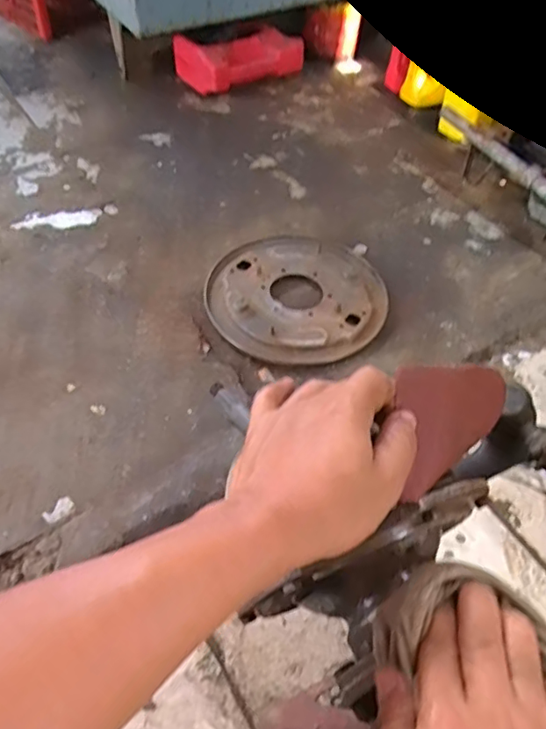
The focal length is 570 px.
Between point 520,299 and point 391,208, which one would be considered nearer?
point 520,299

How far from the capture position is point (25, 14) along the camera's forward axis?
4.069 ft

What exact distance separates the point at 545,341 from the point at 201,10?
86.9cm

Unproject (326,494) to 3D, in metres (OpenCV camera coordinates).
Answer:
(0.026, 0.065, 0.281)

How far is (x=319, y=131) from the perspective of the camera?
1.210m

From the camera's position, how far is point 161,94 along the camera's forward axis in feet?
4.032

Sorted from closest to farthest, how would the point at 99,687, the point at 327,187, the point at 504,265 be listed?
the point at 99,687 < the point at 504,265 < the point at 327,187

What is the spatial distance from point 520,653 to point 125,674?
0.199m

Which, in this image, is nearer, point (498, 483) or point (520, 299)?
point (498, 483)

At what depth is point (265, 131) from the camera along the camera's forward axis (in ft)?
3.935

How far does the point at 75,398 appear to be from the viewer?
0.809 m

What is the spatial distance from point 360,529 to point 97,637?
0.135 m

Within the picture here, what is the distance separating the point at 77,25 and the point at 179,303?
31.53 inches

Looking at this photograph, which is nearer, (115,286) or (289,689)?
(289,689)

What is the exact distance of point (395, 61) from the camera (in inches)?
48.84

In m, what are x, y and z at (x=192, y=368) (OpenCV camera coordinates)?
(-0.121, 0.006, 0.856)

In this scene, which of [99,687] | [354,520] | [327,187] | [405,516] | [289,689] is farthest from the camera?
[327,187]

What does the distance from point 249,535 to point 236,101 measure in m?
1.175

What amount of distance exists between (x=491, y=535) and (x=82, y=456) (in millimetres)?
547

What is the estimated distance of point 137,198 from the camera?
105.6 centimetres

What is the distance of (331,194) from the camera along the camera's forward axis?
1.108 meters

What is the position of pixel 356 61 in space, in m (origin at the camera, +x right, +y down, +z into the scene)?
(0.200, -0.721, 1.355)

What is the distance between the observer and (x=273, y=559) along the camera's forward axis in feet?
0.867
